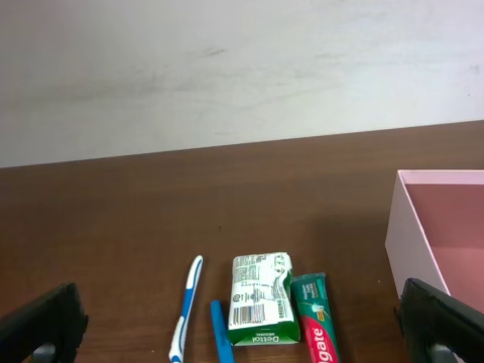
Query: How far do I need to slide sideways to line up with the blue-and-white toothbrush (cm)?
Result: 5 to the left
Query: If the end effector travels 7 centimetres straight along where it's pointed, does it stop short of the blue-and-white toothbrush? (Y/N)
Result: Y
